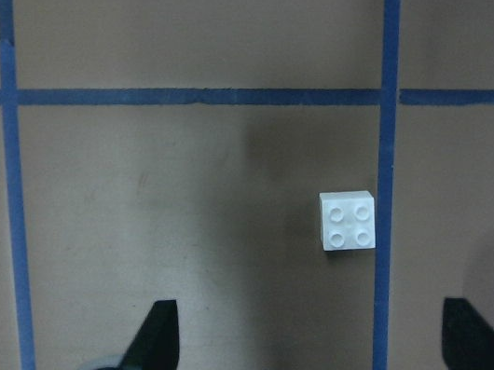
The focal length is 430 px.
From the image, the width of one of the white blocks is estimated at 3.0 cm.
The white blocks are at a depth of 24.4 cm.
